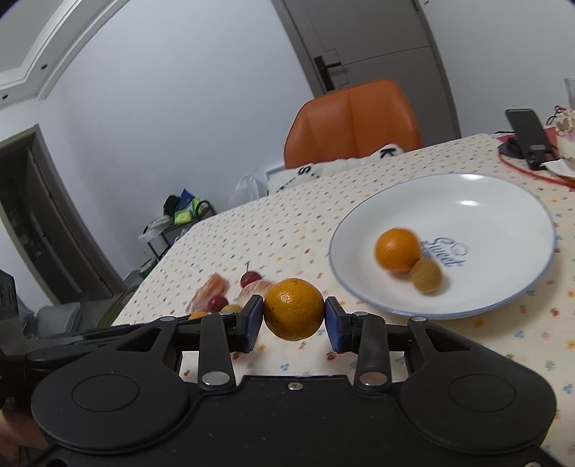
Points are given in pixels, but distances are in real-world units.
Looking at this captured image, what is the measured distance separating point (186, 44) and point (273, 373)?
2006mm

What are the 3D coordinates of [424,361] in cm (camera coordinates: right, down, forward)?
(3.5, 3.4, 6.1)

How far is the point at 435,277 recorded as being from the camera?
0.179 meters

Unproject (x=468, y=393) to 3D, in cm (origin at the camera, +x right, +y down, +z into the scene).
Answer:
(3.9, 3.5, 4.4)

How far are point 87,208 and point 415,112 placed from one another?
3.055m

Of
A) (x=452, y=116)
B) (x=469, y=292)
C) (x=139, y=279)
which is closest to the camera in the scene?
(x=469, y=292)

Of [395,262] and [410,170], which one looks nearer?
[395,262]

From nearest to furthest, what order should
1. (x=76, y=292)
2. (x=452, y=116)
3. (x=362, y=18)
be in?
1. (x=362, y=18)
2. (x=452, y=116)
3. (x=76, y=292)

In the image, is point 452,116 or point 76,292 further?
point 76,292

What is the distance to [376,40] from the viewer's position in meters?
1.265

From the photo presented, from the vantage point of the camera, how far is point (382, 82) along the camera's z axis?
680 mm

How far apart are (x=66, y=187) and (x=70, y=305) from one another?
1605 millimetres

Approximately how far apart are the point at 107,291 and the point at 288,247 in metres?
2.962

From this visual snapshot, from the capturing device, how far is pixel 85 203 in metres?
2.145

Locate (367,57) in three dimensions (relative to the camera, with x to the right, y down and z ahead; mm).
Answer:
(442, -1104, 1333)

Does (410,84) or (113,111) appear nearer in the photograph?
(410,84)

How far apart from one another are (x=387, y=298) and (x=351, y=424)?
16.9cm

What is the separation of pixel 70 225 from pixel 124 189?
0.836m

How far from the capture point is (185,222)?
183.8cm

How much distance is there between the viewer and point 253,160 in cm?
179.5

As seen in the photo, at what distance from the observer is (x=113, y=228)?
2.266 meters

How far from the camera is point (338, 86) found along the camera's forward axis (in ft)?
4.792

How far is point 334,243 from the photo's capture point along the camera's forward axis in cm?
24.7
